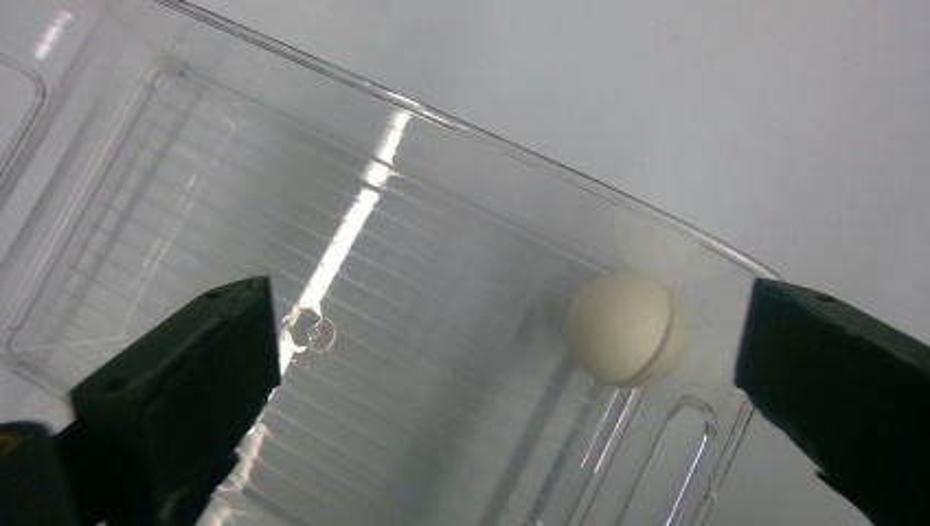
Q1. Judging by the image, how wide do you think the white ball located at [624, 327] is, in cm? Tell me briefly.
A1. Measured across, the white ball located at [624, 327] comes to 3.7 centimetres.

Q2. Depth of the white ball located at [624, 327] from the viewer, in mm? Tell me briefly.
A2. The distance from the camera to the white ball located at [624, 327] is 152 millimetres.

